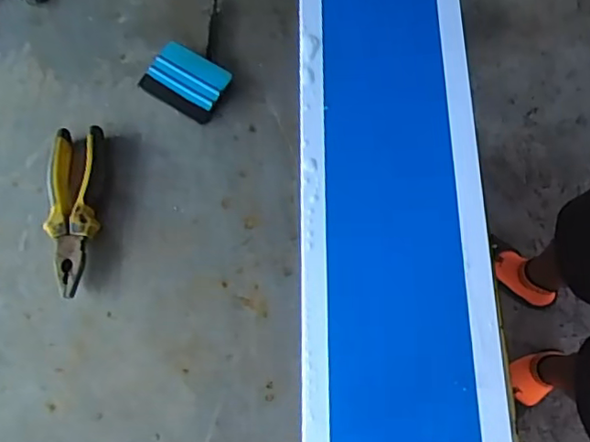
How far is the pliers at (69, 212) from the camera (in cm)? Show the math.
Edge pixels: (69, 133), (61, 296)
True span parallel to the image plane ~ 17.6 cm
Span in the image = sqrt((69 - 61)**2 + (296 - 133)**2) = 163 px
Focal length ~ 570 px
Distance = focal length * true span / span in the image = 570 * 17.6 / 163 = 61.5 cm
